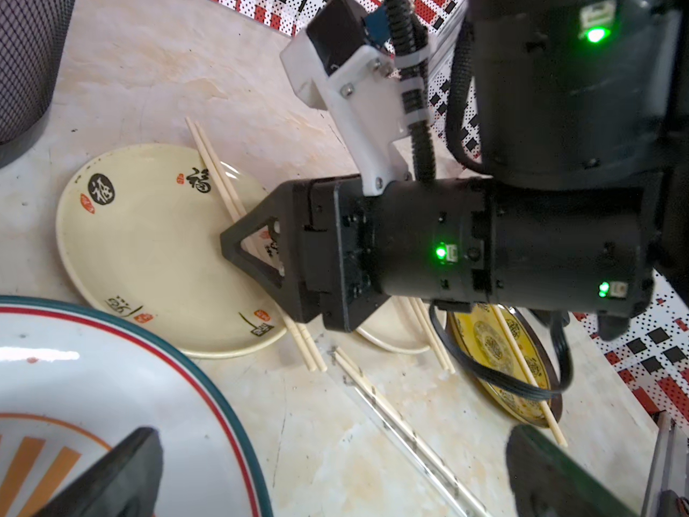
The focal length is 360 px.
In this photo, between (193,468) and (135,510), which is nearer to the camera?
(135,510)

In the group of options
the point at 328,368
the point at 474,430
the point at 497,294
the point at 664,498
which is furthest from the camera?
the point at 664,498

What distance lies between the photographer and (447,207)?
158mm

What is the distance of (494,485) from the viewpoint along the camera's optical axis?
28.0 cm

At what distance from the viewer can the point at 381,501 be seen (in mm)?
214

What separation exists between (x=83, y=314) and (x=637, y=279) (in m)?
0.216

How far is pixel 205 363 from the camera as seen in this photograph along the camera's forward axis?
7.64 inches

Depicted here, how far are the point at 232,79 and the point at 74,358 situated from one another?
1.059 feet

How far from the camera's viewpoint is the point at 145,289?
193mm

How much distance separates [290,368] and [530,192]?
160 millimetres

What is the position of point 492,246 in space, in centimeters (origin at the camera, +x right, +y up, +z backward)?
(5.9, 0.5, -14.9)

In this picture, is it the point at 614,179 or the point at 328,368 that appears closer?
the point at 614,179

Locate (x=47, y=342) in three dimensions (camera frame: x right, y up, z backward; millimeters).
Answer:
(-122, -32, -146)

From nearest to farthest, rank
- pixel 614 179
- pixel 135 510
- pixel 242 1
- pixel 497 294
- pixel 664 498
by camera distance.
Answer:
pixel 135 510
pixel 614 179
pixel 497 294
pixel 664 498
pixel 242 1

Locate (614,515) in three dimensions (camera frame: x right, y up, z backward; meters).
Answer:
(0.045, -0.040, -0.065)

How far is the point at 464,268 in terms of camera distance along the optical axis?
156 mm

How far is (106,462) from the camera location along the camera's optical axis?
0.081m

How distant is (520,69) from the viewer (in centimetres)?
10.7

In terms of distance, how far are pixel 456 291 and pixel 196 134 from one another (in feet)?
0.776

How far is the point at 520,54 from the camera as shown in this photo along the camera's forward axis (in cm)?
10.5

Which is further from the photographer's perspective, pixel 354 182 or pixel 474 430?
pixel 474 430

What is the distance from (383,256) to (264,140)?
0.232 meters

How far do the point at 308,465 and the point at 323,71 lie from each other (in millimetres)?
190
